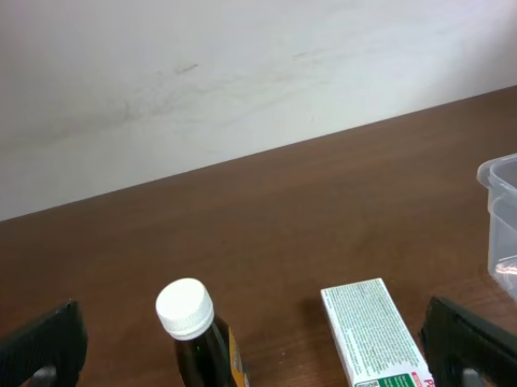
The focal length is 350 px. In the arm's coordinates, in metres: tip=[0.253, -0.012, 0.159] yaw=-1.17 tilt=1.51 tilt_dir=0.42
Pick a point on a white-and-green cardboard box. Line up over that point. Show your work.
White-and-green cardboard box: pixel (381, 358)
Where the gripper would land: below the image
Gap right in the image ≈ 0.050 m
Gap up in the image ≈ 0.081 m
Image right, in the arm's axes = (cos(yaw), sin(yaw)) = (cos(-1.17), sin(-1.17)) = (0.390, -0.921)
Image up, in the arm's axes = (-sin(yaw), cos(yaw)) = (0.921, 0.390)
Move = gap right × image right + gap up × image up = 0.050 × (0.390, -0.921) + 0.081 × (0.921, 0.390) = (0.094, -0.014) m
New position = tip + move = (0.253, -0.012) + (0.094, -0.014) = (0.347, -0.026) m
Length of the move = √(0.094² + (-0.014)²) = 0.095 m
Already lined up (within 0.02 m)? 0.095 ≥ 0.02, so no
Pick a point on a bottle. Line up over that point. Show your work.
Bottle: pixel (209, 360)
Where the gripper would land: below the image
Gap right in the image ≈ -0.045 m
Gap up in the image ≈ 0.052 m
Image right, in the arm's axes = (cos(yaw), sin(yaw)) = (cos(-1.17), sin(-1.17)) = (0.390, -0.921)
Image up, in the arm's axes = (-sin(yaw), cos(yaw)) = (0.921, 0.390)
Move = gap right × image right + gap up × image up = -0.045 × (0.390, -0.921) + 0.052 × (0.921, 0.390) = (0.030, 0.062) m
New position = tip + move = (0.253, -0.012) + (0.030, 0.062) = (0.283, 0.050) m
Length of the move = √(0.030² + 0.062²) = 0.069 m
Already lined up (within 0.02 m)? 0.069 ≥ 0.02, so no
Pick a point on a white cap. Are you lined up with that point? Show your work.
White cap: pixel (183, 301)
Where the gripper would land: below the image
Gap right in the image ≈ -0.048 m
Gap up in the image ≈ 0.058 m
Image right, in the arm's axes = (cos(yaw), sin(yaw)) = (cos(-1.17), sin(-1.17)) = (0.390, -0.921)
Image up, in the arm's axes = (-sin(yaw), cos(yaw)) = (0.921, 0.390)
Move = gap right × image right + gap up × image up = -0.048 × (0.390, -0.921) + 0.058 × (0.921, 0.390) = (0.035, 0.067) m
New position = tip + move = (0.253, -0.012) + (0.035, 0.067) = (0.288, 0.055) m
Length of the move = √(0.035² + 0.067²) = 0.076 m
Lined up (within 0.02 m)? 0.076 ≥ 0.02, so no
